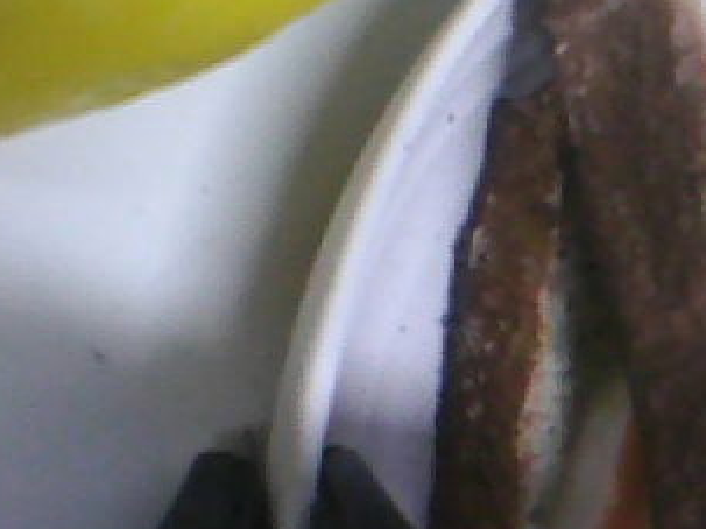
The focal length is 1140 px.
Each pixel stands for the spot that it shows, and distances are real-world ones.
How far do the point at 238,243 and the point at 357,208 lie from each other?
0.67 inches

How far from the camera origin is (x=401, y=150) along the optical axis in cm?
13.1

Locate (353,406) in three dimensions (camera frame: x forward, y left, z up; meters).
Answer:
(0.140, 0.000, -0.017)

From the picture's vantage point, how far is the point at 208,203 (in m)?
0.133

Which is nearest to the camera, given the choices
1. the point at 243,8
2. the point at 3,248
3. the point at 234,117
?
the point at 243,8

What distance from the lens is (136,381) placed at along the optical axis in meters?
0.125

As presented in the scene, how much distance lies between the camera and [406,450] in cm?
14.6

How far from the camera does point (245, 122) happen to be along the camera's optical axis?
13.7 cm

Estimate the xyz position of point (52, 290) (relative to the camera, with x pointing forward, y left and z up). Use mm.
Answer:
(118, 32, -3)

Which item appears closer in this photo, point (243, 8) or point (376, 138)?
point (243, 8)

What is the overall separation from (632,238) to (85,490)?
6.8 cm

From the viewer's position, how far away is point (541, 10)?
0.494 ft

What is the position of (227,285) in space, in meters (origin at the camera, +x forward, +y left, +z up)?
(0.134, 0.015, -0.002)

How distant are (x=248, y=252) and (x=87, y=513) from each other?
1.41 inches

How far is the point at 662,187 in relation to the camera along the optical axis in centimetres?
13.3

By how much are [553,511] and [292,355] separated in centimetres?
4.2

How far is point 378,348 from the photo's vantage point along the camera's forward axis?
0.144m

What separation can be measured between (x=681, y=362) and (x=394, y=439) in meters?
0.036

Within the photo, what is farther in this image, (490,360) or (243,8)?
(490,360)

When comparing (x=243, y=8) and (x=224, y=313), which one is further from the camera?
(x=224, y=313)

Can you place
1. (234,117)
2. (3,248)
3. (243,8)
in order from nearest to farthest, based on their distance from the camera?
(243,8) → (3,248) → (234,117)

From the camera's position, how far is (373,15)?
0.501 ft
